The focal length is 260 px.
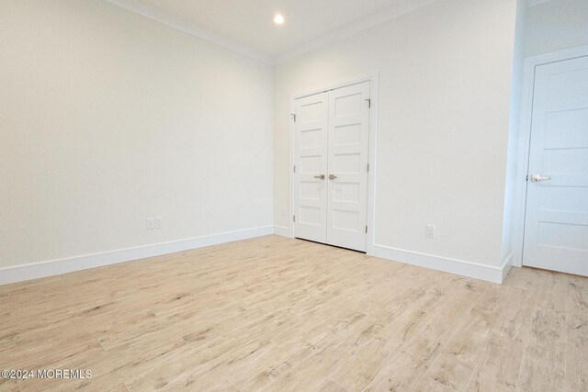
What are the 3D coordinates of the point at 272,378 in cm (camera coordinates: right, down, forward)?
(-10, 87, 124)

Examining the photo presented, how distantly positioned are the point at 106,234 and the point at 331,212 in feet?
8.81

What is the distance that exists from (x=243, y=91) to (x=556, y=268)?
436 centimetres

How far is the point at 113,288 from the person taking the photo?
2230mm

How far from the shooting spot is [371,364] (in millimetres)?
1343

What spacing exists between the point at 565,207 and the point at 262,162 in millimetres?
3716

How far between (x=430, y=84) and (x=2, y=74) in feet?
12.9

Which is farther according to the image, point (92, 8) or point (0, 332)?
point (92, 8)

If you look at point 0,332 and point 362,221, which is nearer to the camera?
point 0,332

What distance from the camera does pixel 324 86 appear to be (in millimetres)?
3602

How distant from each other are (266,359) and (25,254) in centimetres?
253

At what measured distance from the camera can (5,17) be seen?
87.4 inches

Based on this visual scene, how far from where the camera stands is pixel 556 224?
2693 mm

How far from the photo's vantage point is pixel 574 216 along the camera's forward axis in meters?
2.59

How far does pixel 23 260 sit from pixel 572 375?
13.1 feet

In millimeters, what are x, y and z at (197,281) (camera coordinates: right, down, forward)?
(-894, 788, 2402)

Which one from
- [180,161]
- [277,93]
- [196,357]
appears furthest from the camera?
[277,93]

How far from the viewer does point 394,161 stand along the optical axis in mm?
3002

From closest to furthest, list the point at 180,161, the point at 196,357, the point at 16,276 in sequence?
the point at 196,357
the point at 16,276
the point at 180,161

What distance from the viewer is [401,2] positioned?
281 centimetres

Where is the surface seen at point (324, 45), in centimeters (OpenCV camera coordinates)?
(42, -207, 358)

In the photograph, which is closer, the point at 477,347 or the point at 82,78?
the point at 477,347

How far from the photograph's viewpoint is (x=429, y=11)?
2.68m
